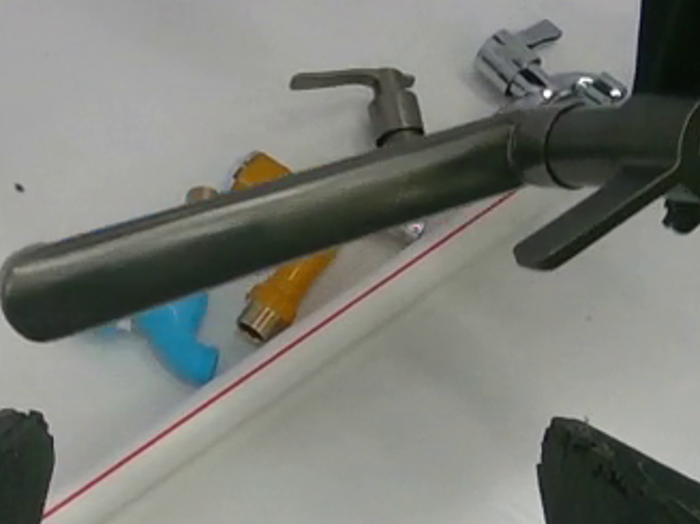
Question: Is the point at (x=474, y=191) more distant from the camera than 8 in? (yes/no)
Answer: yes

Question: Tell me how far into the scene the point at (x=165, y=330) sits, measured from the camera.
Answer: 41.4 cm

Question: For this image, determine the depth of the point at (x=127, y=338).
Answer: 43.2 cm

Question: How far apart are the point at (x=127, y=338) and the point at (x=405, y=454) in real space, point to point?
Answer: 15.5 cm

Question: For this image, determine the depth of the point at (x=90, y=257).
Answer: 22.5 cm

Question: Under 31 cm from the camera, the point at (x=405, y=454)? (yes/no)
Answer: no

